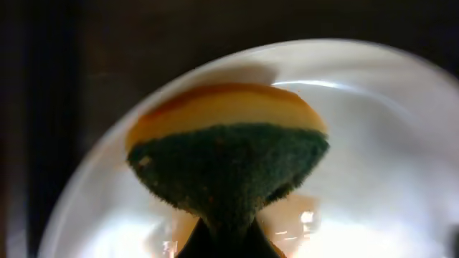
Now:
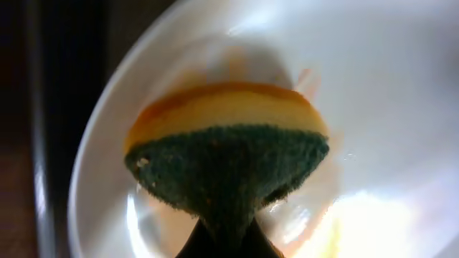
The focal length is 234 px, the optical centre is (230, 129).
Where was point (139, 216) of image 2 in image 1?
out of view
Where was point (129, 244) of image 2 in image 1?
out of view
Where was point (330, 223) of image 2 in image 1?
out of view
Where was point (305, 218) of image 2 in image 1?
out of view
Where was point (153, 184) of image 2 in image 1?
on the gripper
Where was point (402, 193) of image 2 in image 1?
out of view
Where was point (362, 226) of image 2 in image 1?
out of view
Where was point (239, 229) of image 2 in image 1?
on the gripper
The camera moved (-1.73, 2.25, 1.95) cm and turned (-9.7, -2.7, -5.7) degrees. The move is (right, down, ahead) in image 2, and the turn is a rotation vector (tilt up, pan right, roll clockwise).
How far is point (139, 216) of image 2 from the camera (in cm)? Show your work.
Same point in image 1: out of view, so can't triangulate
Depth by eye: about 9.7 cm
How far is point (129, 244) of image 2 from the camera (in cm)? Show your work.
Same point in image 1: out of view, so can't triangulate
Depth by eye: about 9.9 cm
